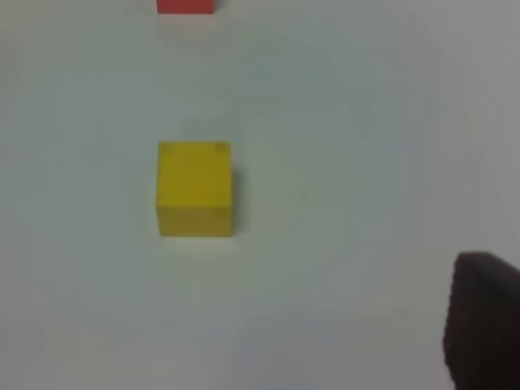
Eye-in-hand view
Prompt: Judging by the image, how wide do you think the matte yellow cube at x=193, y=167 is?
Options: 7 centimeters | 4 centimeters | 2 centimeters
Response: 4 centimeters

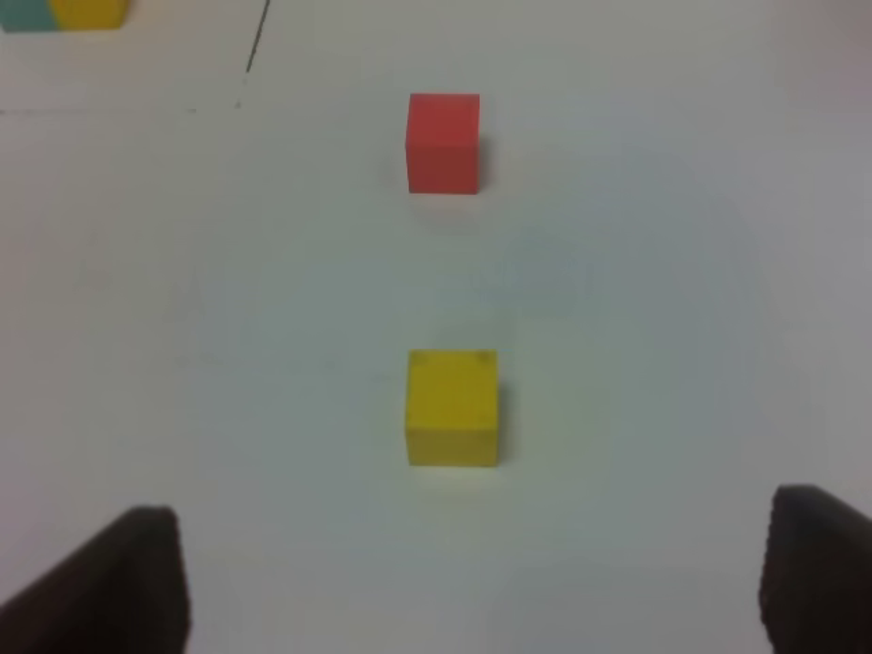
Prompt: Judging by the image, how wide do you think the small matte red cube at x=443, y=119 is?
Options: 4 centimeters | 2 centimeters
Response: 4 centimeters

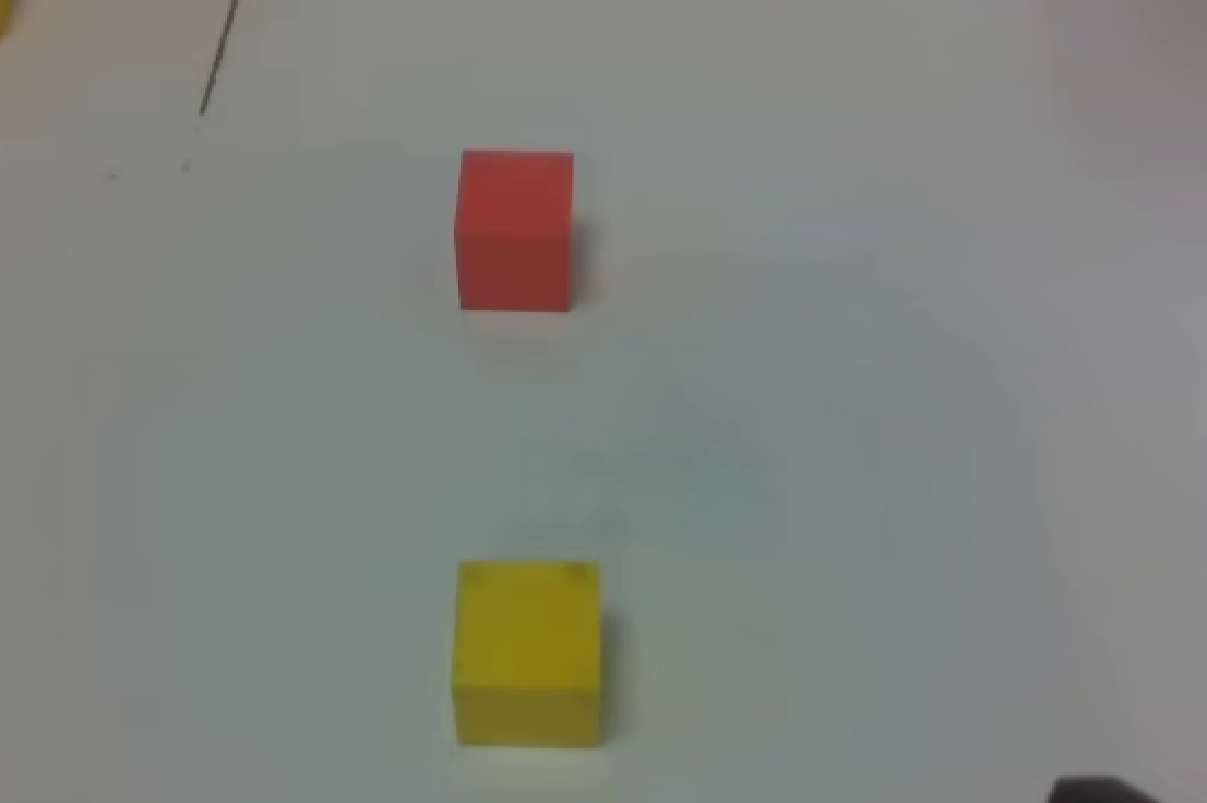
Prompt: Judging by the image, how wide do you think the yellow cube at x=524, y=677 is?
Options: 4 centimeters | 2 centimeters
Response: 4 centimeters

